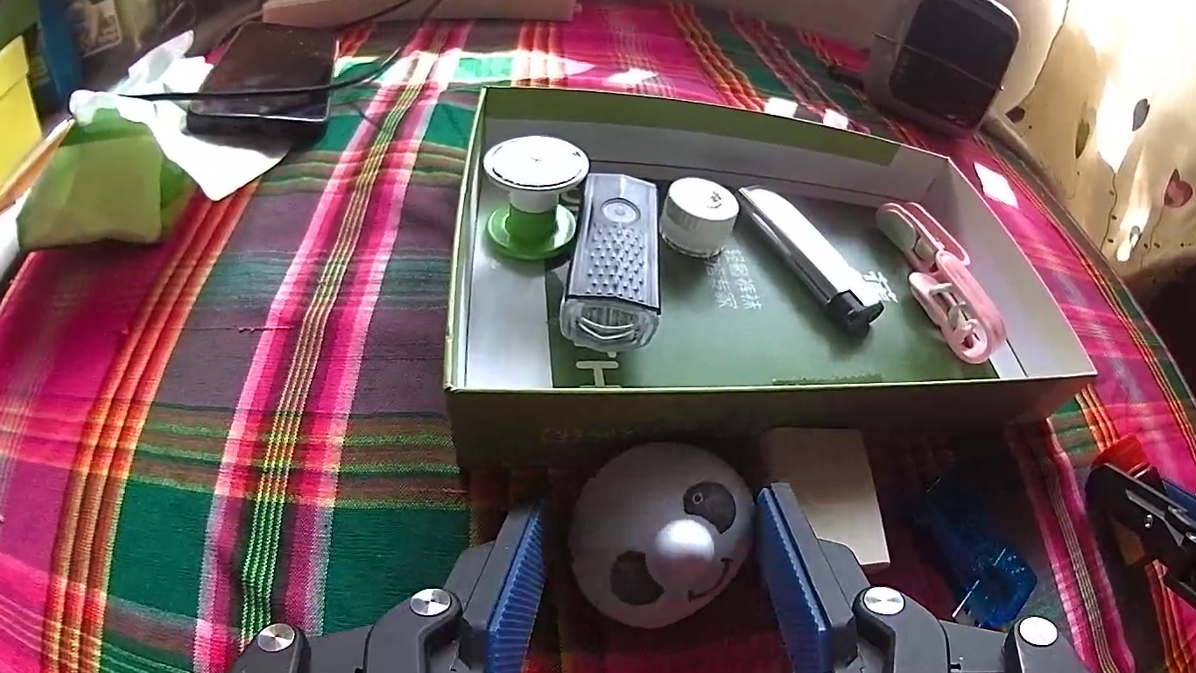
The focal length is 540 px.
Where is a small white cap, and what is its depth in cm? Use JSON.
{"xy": [698, 211], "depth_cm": 18.9}
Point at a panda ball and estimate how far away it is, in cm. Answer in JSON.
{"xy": [664, 520], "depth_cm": 11.0}
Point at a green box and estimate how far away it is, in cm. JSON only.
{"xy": [742, 357], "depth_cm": 17.5}
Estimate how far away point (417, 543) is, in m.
0.12
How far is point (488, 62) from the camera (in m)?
0.28
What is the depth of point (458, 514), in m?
0.13
